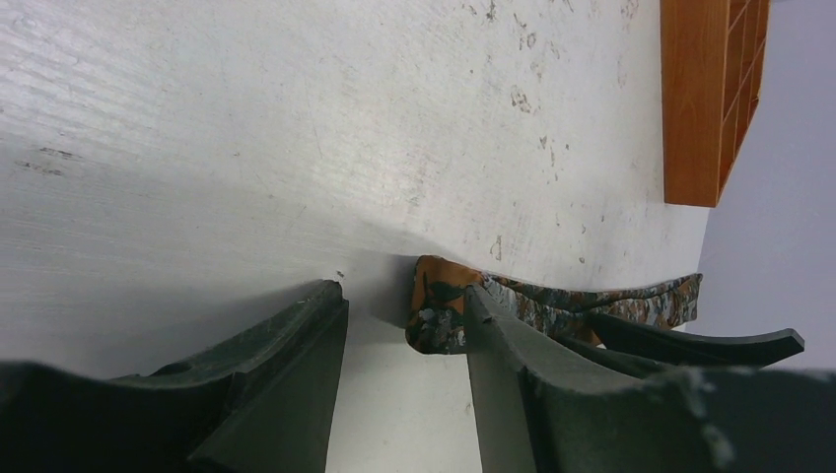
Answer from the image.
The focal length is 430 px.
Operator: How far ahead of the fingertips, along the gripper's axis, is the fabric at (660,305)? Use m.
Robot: 0.174 m
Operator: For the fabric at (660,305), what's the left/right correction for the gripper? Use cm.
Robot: right by 28.6 cm
